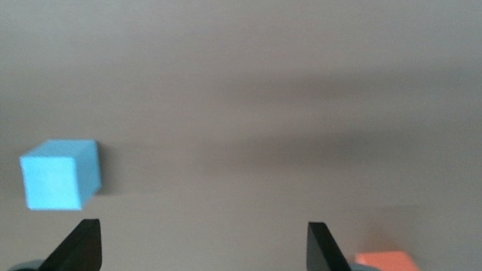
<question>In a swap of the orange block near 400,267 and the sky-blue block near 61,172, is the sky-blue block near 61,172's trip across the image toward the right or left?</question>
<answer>right</answer>
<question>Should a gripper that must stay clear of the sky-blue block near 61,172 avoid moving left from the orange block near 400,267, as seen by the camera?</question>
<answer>yes</answer>
